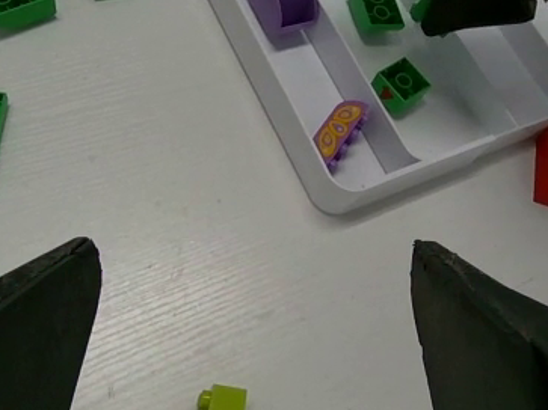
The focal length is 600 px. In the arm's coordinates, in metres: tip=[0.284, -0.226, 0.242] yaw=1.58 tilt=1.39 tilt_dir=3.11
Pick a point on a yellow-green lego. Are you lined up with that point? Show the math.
Yellow-green lego: at (219, 403)
Where the gripper would land if lowered vertically: (169, 395)
Offset right in the image ≈ 0.024 m
Offset up in the image ≈ -0.007 m
Image right, in the arm's axes = (cos(yaw), sin(yaw)) = (cos(1.58), sin(1.58)) = (-0.009, 1.000)
Image up, in the arm's axes = (-sin(yaw), cos(yaw)) = (-1.000, -0.009)
Move = offset right × image right + offset up × image up = 0.024 × (-0.009, 1.000) + (-0.007) × (-1.000, -0.009) = (0.007, 0.024) m
New position = tip + move = (0.284, -0.226) + (0.007, 0.024) = (0.291, -0.202) m
Distance to move = √(0.007² + 0.024²) = 0.025 m
Lined up (within 0.02 m)? 0.025 ≥ 0.02, so no
